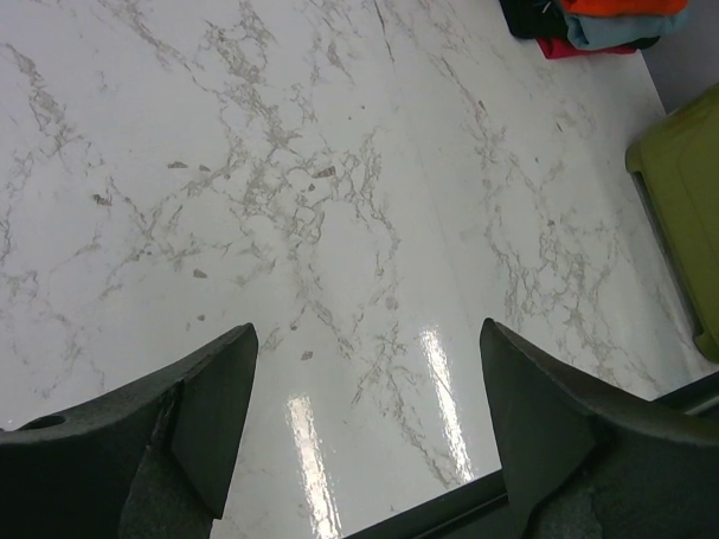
The real-world distance between the point at column 660, row 156 and the point at column 583, row 201 is approximately 12 cm.
Measured from the camera, the point at column 583, row 201 is 58 cm away.
As the crow flies, the point at column 660, row 254 to the point at column 96, row 495 is 71 cm.
The distance between the lens and the point at column 660, row 254 is 62 cm.
The vector from the point at column 147, row 33 to the point at column 382, row 463 has a length of 41 cm.
